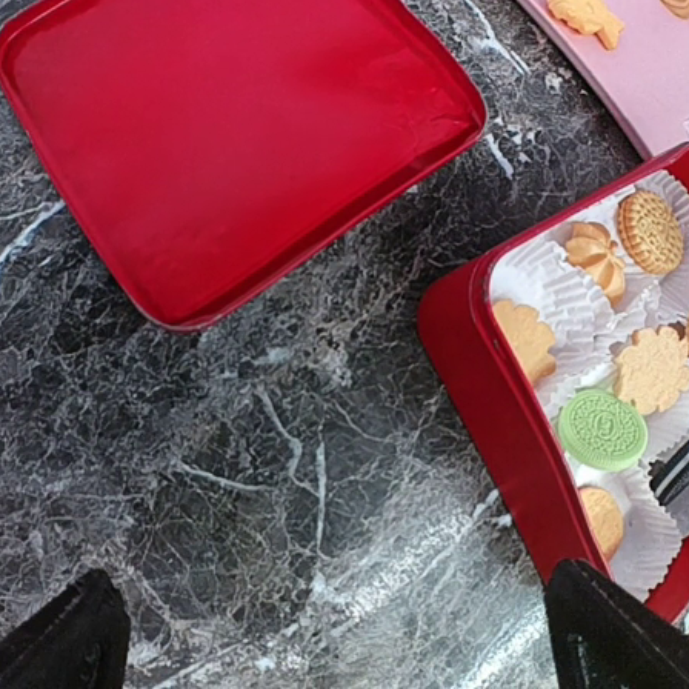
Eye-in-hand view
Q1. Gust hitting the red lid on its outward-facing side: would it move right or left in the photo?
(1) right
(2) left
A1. (1) right

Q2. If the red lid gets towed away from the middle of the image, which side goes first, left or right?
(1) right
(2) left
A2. (2) left

